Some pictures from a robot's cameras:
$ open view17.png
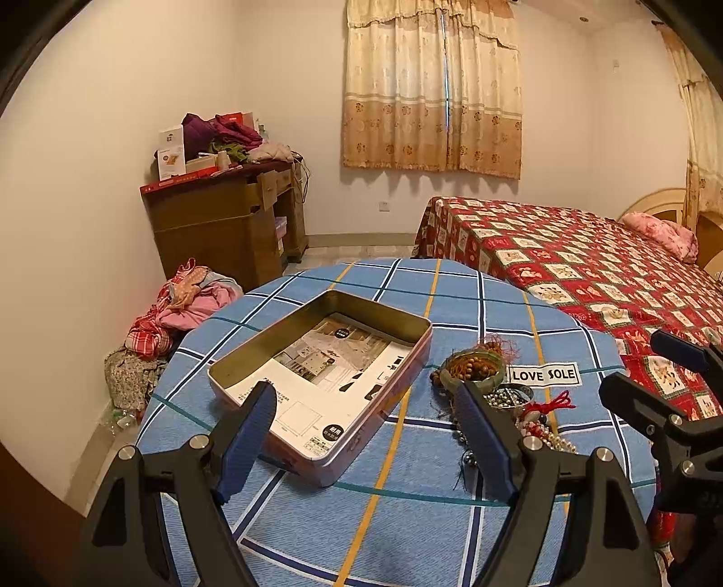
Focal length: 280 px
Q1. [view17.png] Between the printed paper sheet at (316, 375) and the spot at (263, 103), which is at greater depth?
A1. the spot at (263, 103)

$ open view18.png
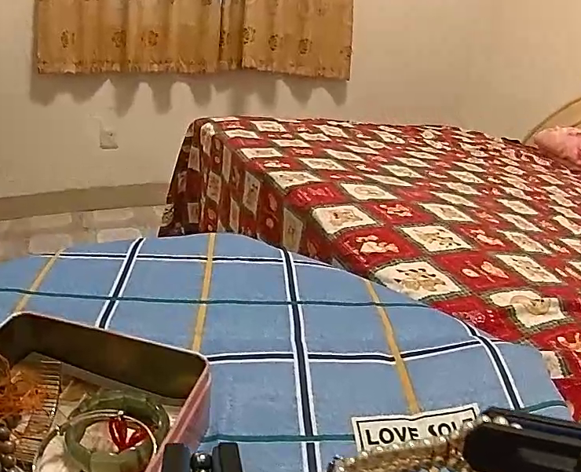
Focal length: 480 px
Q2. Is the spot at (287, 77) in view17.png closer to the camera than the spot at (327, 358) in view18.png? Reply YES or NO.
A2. NO

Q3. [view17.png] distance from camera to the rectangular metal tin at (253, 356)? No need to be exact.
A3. approx. 284 mm

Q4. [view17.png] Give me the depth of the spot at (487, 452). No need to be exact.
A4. approx. 75 mm

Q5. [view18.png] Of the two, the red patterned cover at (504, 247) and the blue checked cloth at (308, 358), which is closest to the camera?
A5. the blue checked cloth

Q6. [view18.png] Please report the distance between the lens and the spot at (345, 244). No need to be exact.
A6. approx. 647 mm

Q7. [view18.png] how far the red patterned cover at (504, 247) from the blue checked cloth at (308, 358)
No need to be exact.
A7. approx. 443 mm

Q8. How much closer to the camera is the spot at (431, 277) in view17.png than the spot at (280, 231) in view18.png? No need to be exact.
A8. 380 mm

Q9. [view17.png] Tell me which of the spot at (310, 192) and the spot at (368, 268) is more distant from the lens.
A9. the spot at (310, 192)

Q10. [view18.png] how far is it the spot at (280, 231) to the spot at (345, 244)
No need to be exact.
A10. approx. 220 mm

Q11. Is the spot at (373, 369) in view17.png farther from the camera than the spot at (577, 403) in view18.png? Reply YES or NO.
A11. NO

